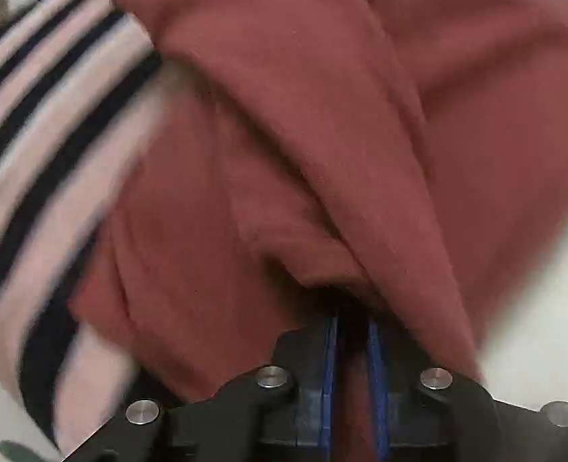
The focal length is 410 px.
(1) The surface at x=265, y=241 is how far from the camera? Reply in plain English.
Solution: 11.5 centimetres or so.
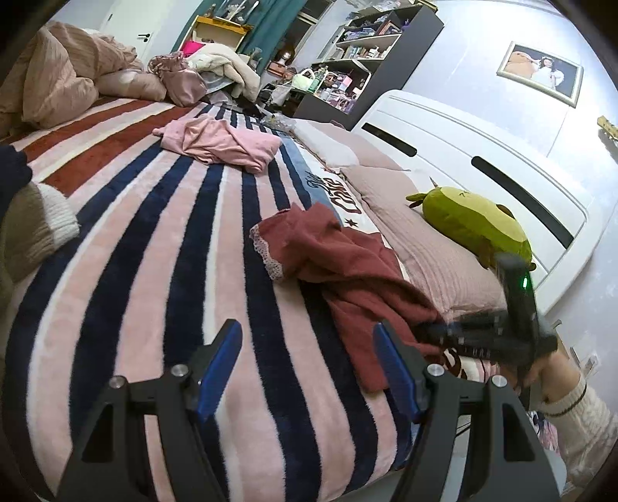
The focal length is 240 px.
(2) The surface at x=132, y=340 is how far from the camera? Reply in plain English.
Solution: 12.7 centimetres or so.
